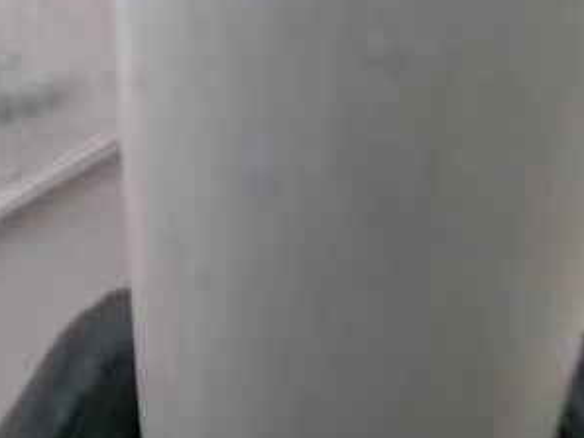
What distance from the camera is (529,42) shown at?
4.7cm

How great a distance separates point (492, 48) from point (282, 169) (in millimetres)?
14

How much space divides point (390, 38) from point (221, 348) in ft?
0.077

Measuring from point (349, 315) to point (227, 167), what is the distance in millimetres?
12

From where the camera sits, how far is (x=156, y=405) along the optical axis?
2.35 inches

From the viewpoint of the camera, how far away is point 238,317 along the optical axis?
0.053m

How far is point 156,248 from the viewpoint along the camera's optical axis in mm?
55

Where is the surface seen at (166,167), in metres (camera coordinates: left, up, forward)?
(0.008, 0.003, 0.053)

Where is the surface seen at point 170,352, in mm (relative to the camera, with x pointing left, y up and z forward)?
(9, -10, 56)

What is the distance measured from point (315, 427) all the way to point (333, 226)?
0.55 inches

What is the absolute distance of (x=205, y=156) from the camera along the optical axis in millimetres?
51

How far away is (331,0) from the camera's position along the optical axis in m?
0.045

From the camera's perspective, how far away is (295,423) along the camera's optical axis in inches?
2.14

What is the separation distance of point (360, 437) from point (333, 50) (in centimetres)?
2.6

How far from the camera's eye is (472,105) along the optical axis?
0.048 meters

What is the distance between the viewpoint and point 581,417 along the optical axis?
6.7 centimetres

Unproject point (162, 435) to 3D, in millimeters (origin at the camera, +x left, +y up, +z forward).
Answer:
(10, -16, 60)
